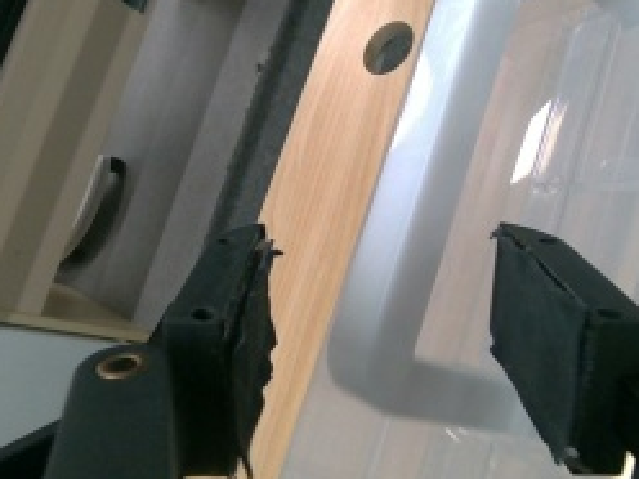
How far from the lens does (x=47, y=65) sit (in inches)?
48.75

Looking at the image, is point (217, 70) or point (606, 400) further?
point (217, 70)

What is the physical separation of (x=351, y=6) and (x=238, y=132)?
1063mm

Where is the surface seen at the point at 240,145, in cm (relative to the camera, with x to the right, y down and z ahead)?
(-21.4, -25.7, 152.2)

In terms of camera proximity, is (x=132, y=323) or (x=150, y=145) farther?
(x=150, y=145)

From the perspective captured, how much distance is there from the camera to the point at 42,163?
49.83 inches

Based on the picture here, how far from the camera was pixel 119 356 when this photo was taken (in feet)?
0.23

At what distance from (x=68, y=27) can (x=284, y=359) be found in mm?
1125

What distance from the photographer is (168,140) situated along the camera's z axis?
1757 millimetres

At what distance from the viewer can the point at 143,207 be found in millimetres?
1747

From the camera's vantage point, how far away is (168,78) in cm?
185.4

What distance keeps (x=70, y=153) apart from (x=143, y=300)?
1.619 ft

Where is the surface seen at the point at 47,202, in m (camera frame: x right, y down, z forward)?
(-0.629, -0.087, 1.290)

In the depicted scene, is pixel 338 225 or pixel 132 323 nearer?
pixel 338 225

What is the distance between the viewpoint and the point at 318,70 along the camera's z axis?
517 millimetres

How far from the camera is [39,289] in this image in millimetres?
1313

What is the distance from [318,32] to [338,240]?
3.717 ft
